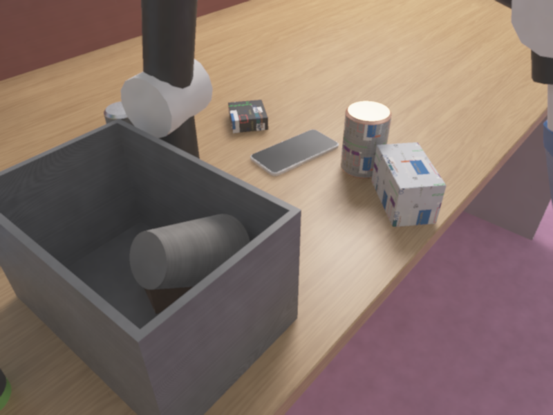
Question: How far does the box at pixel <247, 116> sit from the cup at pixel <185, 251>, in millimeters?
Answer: 510

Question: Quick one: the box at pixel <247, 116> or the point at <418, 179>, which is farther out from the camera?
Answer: box at pixel <247, 116>

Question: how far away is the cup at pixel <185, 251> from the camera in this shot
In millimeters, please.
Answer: 461

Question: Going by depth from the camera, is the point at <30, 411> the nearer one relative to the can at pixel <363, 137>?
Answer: Yes

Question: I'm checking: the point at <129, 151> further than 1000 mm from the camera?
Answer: No

